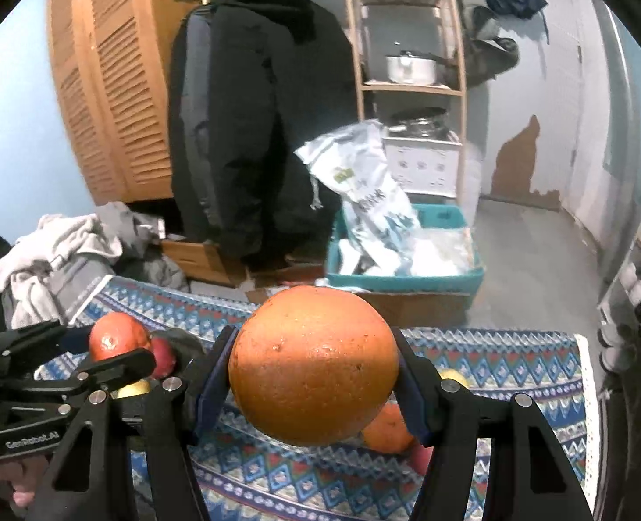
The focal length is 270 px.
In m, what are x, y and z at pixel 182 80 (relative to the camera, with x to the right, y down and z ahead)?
(-0.354, -0.474, 0.522)

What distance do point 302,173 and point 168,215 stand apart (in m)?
0.773

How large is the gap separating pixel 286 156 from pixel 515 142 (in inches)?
54.54

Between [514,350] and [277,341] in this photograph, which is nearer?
[277,341]

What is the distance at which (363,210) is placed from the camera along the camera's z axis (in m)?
0.572

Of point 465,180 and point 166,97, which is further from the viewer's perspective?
point 465,180

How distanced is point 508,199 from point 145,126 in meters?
1.898

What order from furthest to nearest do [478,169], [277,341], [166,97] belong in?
[478,169] → [166,97] → [277,341]

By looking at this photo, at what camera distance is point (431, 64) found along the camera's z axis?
1.847 ft

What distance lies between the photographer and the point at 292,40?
20.35 inches

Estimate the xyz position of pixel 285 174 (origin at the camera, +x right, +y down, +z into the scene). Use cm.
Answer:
(-9.1, -22.4, 67.7)

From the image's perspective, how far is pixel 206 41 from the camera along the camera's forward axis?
45.9 centimetres

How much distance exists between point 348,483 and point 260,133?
0.660 m

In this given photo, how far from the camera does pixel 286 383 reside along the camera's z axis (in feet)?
0.242

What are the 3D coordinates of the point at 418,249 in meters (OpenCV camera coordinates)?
(0.219, -0.024, 0.578)

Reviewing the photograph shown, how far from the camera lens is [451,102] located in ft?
2.519

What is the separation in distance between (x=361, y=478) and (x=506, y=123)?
5.472 ft

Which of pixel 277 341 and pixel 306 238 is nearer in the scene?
pixel 277 341

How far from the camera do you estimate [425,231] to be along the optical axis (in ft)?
1.824

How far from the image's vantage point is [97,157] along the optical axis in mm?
788

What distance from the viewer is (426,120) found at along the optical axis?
69.8 centimetres

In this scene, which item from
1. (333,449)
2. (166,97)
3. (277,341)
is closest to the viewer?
(277,341)

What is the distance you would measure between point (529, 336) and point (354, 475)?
35.1cm
